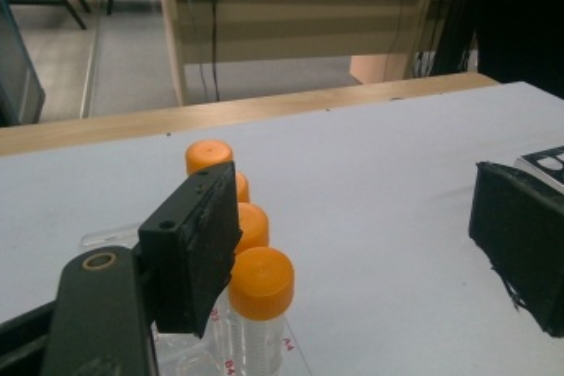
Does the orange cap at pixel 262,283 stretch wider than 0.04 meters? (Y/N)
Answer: N.
